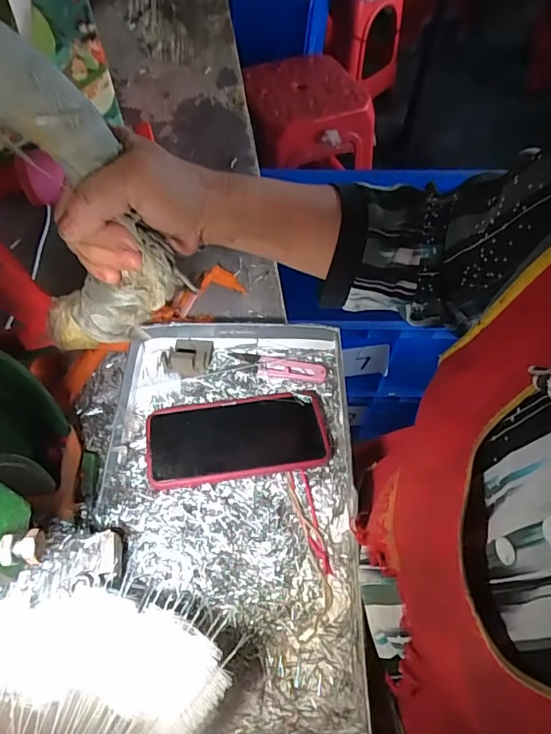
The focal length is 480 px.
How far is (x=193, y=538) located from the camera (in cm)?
39.2

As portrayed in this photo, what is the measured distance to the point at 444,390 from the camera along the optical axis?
0.318 m

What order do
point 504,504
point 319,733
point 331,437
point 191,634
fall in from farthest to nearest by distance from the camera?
point 331,437, point 319,733, point 191,634, point 504,504

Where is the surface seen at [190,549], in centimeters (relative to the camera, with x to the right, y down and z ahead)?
(-6.8, 14.8, 38.6)

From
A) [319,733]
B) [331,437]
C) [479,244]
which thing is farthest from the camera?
[331,437]

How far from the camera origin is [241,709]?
0.341 metres

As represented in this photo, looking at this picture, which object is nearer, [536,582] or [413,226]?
[536,582]

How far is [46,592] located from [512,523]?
11.40 inches

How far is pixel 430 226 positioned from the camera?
34.7cm

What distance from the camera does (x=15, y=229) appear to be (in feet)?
1.948

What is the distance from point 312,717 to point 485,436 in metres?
0.246

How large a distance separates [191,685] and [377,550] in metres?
0.152

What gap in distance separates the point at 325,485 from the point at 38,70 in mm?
358

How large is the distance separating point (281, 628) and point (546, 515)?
9.37 inches

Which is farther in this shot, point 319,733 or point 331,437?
point 331,437

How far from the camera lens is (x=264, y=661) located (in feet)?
1.168

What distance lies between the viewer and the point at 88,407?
0.479 m

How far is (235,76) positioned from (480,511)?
803 mm

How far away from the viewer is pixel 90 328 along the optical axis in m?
0.350

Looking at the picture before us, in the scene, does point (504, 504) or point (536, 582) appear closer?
point (536, 582)

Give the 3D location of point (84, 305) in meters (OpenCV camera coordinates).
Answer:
(-0.137, -0.044, 0.342)

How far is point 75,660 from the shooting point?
0.923 ft

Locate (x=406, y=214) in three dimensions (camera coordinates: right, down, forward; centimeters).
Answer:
(9.7, -11.3, 35.5)
